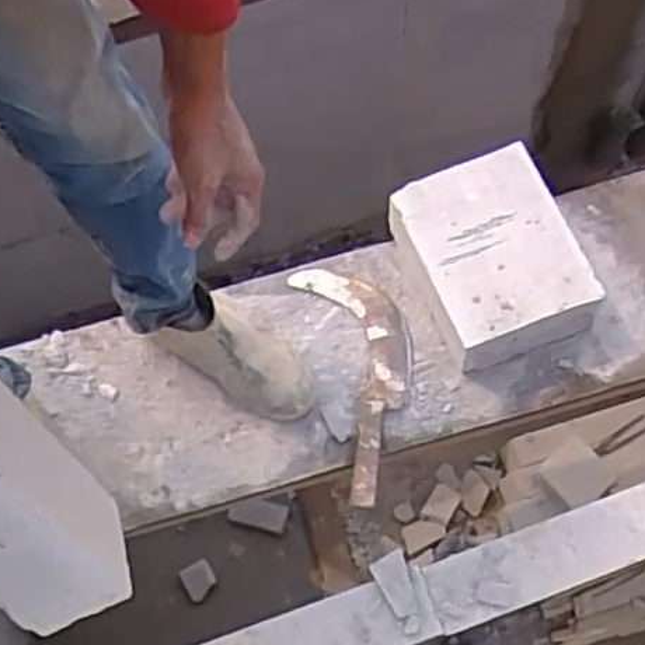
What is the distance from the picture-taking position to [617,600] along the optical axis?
266.1 cm

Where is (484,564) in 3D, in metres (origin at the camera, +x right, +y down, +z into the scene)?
(0.227, 0.338, 1.159)

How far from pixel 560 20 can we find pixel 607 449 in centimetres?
125.8

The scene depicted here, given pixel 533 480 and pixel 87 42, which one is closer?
pixel 87 42

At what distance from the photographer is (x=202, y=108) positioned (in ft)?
2.045

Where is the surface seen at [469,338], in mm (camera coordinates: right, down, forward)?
(184, 21, 1061)

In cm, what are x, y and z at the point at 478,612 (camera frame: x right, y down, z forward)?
(21.3, 39.4, 112.2)

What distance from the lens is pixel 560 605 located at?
8.725 ft

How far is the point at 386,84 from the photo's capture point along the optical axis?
8.150 feet

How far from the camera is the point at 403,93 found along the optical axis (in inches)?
98.55

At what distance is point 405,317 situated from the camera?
1.175m

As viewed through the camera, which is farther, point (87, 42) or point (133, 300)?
point (133, 300)

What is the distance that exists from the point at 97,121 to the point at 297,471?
562mm

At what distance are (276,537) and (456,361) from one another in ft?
6.110

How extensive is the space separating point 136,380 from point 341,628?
438 millimetres

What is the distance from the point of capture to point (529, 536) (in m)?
1.174

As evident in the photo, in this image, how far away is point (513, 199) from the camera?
3.658 ft

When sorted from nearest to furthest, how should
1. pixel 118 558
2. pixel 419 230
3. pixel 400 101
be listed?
pixel 118 558, pixel 419 230, pixel 400 101

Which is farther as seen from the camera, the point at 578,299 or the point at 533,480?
the point at 533,480

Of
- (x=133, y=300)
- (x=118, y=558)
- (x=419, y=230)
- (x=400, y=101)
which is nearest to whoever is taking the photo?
(x=118, y=558)

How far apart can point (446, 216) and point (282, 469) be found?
1.290ft

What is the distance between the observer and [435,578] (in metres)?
1.163

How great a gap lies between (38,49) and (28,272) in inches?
82.68
